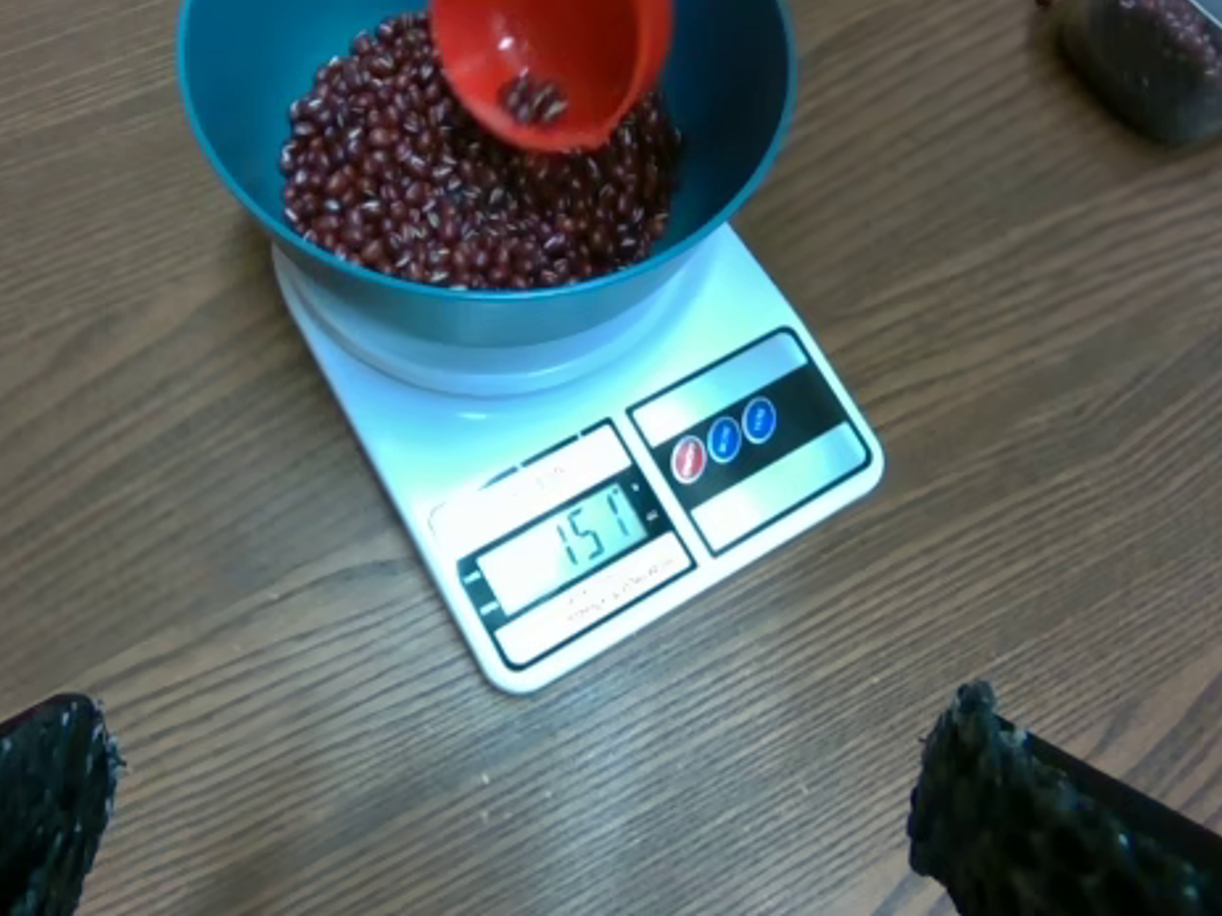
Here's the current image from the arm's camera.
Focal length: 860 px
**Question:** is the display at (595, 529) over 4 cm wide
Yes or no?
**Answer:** no

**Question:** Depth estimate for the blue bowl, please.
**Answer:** 25.8 cm

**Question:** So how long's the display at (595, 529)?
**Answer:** 5.1 cm

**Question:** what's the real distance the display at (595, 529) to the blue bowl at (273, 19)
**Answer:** 18.4 cm

